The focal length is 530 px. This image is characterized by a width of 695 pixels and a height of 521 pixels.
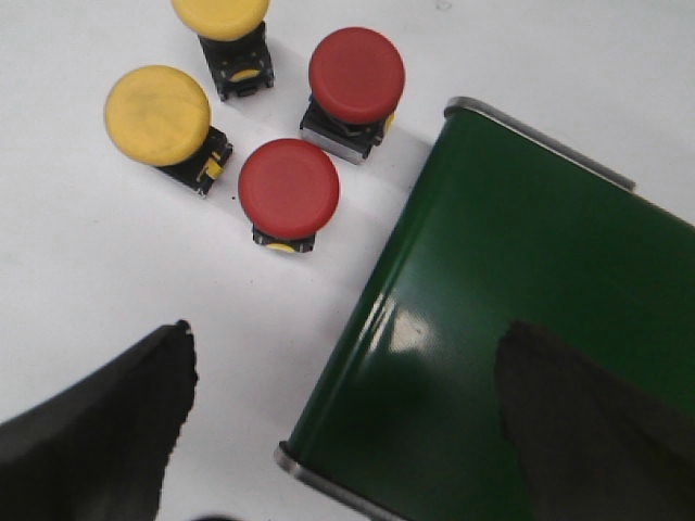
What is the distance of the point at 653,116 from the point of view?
0.301 m

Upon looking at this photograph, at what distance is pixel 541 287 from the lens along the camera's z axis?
0.690ft

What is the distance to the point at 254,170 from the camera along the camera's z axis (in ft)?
0.649

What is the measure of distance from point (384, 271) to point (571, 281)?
0.074 m

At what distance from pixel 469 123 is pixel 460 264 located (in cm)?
5.7

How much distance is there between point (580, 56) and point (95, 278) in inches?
11.14

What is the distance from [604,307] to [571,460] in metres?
0.143

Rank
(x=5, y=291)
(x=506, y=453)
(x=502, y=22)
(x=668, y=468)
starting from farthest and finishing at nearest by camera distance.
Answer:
(x=502, y=22) → (x=5, y=291) → (x=506, y=453) → (x=668, y=468)

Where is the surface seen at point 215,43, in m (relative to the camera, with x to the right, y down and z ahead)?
(-0.056, -0.081, 0.224)

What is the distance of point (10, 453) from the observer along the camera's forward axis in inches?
2.50

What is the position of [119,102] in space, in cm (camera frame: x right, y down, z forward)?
(-8.4, -4.9, 19.6)

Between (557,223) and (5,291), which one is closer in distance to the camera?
(557,223)

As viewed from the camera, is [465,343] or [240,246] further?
[240,246]

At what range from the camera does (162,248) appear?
26.3 centimetres

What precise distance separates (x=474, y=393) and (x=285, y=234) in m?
0.093

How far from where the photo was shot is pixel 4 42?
0.268 meters

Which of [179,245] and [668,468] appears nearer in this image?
[668,468]

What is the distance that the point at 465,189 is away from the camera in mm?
211

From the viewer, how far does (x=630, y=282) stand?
215 millimetres

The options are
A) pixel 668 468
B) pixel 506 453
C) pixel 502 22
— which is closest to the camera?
pixel 668 468

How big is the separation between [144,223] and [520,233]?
0.176 m

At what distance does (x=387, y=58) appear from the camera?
20.9cm

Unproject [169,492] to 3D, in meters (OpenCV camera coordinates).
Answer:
(-0.084, 0.121, 0.253)
